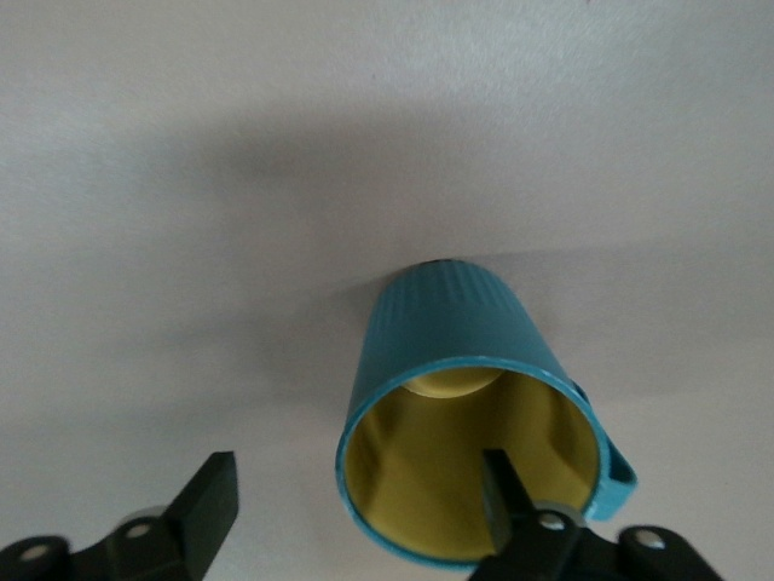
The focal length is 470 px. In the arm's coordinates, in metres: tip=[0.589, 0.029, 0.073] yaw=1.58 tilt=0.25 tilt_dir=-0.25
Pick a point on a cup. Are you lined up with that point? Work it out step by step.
Cup: pixel (360, 466)
Where the gripper would land: (359, 462)
Error right in the image ≈ 0.000 m
Error up in the image ≈ -0.004 m
Image right, in the arm's axes = (cos(yaw), sin(yaw)) = (cos(1.58), sin(1.58)) = (-0.009, 1.000)
Image up, in the arm's axes = (-sin(yaw), cos(yaw)) = (-1.000, -0.009)
Move = error right × image right + error up × image up = 0.000 × (-0.009, 1.000) + (-0.004) × (-1.000, -0.009) = (0.004, 0.000) m
Target = tip + move = (0.589, 0.029) + (0.004, 0.000) = (0.593, 0.029) m
Distance to move = √(0.004² + 0.000²) = 0.004 m
Lined up (within 0.02 m)? 0.004 < 0.02, so yes
